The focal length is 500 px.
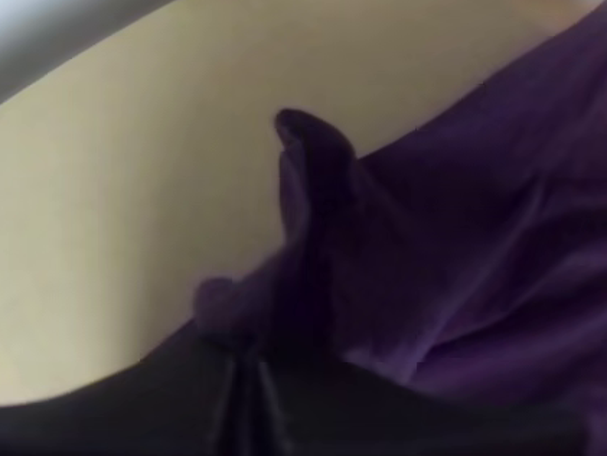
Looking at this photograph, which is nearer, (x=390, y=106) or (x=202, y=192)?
(x=202, y=192)

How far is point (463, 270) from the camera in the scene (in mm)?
310

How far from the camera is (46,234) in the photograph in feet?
0.99

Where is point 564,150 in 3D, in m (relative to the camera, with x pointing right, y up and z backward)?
(0.213, 0.059, -0.360)

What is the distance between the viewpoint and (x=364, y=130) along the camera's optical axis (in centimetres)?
37.0

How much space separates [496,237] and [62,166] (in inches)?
12.07

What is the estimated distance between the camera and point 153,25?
377 mm

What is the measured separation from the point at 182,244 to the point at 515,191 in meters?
0.24

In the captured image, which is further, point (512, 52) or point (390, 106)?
point (512, 52)

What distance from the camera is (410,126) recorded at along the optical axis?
379 mm

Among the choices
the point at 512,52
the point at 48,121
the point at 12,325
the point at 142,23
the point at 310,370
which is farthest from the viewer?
the point at 512,52

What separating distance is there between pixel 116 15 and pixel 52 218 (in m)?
0.41

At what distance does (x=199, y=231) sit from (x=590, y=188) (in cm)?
31.3

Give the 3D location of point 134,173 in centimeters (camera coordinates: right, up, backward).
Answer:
(-11.5, 3.7, -32.6)

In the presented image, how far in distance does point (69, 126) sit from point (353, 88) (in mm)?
221

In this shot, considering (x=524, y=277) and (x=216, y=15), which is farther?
(x=216, y=15)

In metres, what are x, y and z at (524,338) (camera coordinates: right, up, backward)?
(0.154, -0.076, -0.316)

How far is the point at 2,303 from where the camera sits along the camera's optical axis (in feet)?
0.91

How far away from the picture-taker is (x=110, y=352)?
0.28m

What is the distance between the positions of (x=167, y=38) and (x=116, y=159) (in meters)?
0.12

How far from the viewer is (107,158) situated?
0.33 meters

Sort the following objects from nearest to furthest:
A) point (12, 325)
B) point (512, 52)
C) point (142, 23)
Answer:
point (12, 325) → point (142, 23) → point (512, 52)

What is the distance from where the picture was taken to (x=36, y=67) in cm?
55.1
